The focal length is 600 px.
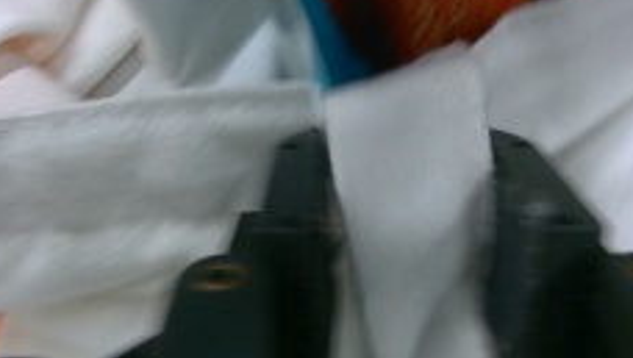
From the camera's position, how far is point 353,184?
0.091 meters

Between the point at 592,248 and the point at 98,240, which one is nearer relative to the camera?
the point at 592,248

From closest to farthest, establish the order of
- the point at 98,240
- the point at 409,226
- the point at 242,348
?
the point at 242,348, the point at 409,226, the point at 98,240

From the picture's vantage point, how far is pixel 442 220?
0.294 feet

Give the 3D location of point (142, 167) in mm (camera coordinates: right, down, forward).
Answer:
(-32, -2, 116)

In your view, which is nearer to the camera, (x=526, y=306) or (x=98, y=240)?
(x=526, y=306)

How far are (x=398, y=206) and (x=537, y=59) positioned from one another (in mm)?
48

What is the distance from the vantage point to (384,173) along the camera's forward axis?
91 mm

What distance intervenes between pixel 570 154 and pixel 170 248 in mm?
86

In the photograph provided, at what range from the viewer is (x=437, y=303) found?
91mm

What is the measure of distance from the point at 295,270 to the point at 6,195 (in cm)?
7.1

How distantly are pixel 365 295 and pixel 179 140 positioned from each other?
4.7 cm

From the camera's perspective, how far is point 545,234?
0.238 feet

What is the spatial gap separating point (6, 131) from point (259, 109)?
0.148 feet

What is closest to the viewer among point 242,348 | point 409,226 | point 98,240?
point 242,348

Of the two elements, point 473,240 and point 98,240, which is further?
point 98,240

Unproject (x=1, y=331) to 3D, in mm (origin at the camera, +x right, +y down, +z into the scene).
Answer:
(-74, 36, 149)

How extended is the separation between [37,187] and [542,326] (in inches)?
3.66

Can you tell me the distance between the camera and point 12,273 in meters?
0.133

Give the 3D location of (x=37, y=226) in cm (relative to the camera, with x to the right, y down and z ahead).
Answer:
(-5.6, 0.9, 12.6)

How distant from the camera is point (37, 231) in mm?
128

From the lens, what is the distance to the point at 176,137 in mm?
114

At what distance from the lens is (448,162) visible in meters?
0.090
